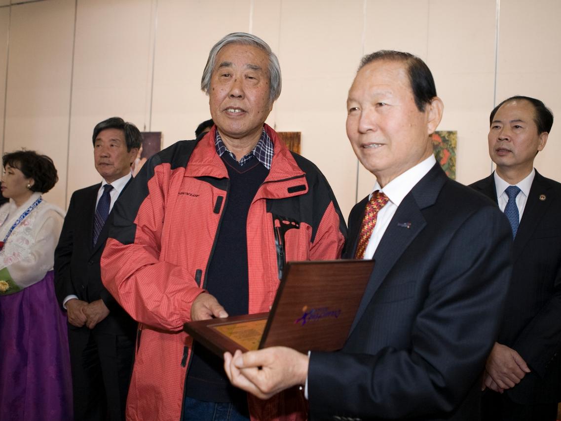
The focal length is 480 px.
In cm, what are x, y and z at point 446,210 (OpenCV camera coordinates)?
(42, 0, 124)

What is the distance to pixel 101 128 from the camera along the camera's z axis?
3591mm

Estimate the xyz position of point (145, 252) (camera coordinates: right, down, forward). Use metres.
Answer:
(-0.47, 0.15, 1.66)

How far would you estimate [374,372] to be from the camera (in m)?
1.12

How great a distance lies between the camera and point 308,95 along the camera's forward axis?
5.42 m

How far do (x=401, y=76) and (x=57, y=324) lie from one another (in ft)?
10.1

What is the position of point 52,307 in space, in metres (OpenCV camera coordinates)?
(-1.64, 0.70, 3.44)

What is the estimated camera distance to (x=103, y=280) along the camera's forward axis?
176 cm

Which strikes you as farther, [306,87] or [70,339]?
[306,87]

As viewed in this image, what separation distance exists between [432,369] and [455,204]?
41 centimetres

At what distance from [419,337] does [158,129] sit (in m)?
5.39

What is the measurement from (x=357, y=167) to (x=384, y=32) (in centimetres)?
144

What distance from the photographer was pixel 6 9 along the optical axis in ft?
22.3

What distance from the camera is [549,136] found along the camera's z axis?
4579 mm

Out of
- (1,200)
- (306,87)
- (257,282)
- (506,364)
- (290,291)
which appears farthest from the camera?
(306,87)

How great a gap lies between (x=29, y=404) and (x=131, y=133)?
202cm

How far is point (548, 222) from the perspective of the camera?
2427 millimetres

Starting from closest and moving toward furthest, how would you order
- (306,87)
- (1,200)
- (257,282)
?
1. (257,282)
2. (1,200)
3. (306,87)

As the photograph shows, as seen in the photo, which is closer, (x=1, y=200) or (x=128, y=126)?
(x=128, y=126)

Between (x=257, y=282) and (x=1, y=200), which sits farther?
(x=1, y=200)

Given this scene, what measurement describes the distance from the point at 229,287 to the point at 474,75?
412cm

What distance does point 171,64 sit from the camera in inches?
235

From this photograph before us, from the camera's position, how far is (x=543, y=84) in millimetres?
4617
